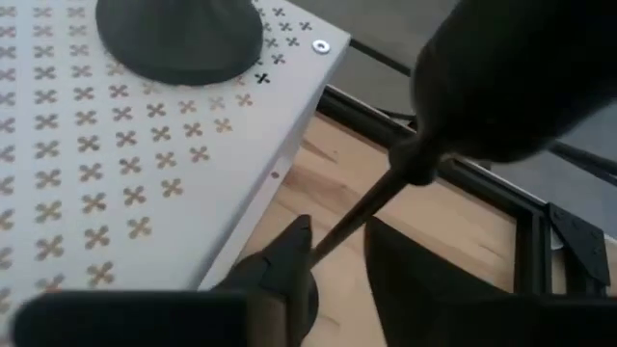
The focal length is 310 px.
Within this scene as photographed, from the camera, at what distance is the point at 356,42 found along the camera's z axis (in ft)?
5.91

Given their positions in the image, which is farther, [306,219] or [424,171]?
[306,219]

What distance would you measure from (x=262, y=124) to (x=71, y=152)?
6.5 centimetres

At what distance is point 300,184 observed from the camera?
27.8cm

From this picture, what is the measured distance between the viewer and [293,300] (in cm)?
6.9

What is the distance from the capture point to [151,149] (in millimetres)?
110

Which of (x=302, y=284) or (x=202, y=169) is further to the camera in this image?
(x=202, y=169)

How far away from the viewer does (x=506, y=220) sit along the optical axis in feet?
1.04

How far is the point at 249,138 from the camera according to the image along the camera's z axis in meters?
0.12

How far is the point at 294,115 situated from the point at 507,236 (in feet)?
0.92

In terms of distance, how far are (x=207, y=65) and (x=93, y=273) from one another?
84 millimetres

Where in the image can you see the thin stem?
[359, 211]

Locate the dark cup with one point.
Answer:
[501,77]

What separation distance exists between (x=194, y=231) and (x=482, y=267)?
0.900 ft

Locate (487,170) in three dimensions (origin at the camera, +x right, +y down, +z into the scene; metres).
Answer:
(0.186, -0.006, 0.328)

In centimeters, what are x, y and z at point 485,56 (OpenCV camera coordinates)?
(2.8, -1.9, 4.9)

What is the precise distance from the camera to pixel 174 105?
12.2 centimetres

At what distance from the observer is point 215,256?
0.10m

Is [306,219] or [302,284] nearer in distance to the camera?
[302,284]
